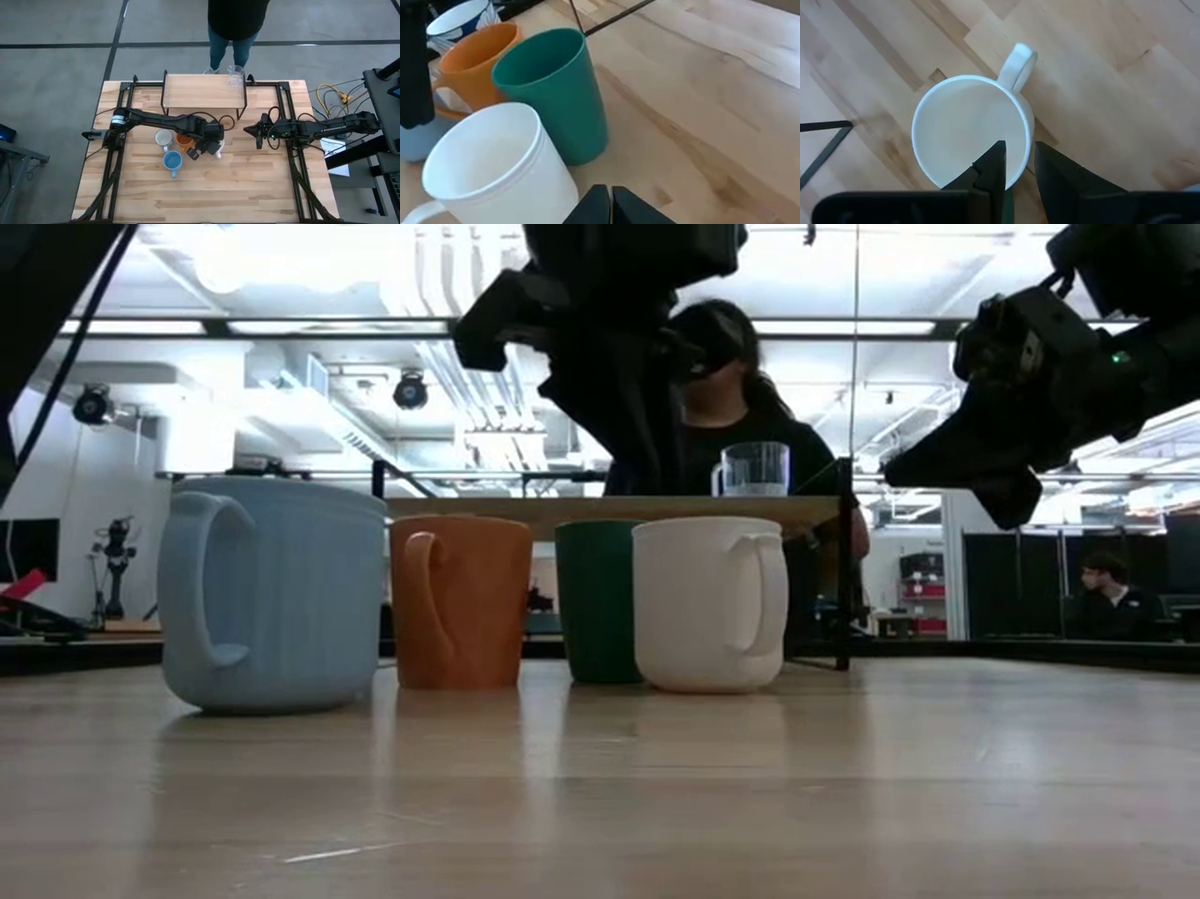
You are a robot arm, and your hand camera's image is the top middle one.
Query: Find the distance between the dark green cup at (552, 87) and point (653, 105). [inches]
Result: It comes to 5.1 inches.
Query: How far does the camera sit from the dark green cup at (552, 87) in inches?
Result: Looks like 10.2 inches.
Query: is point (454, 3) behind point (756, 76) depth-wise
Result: yep
